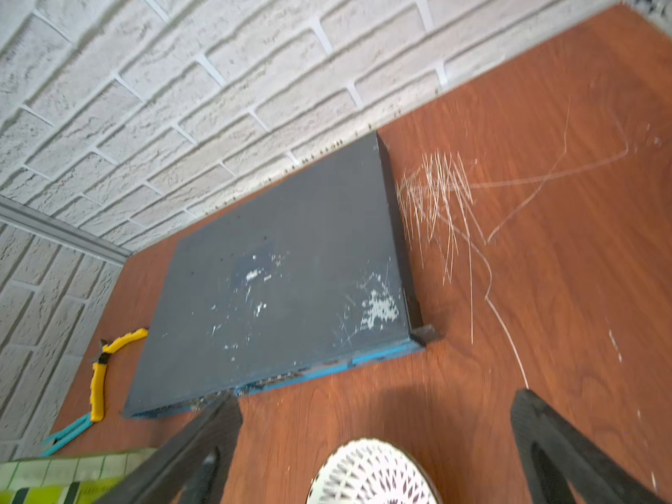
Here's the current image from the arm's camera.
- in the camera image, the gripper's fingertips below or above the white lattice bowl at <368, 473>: above
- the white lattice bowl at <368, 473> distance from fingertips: 19.2 cm
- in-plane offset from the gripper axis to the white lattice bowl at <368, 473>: 1.4 cm to the left, 17.8 cm down
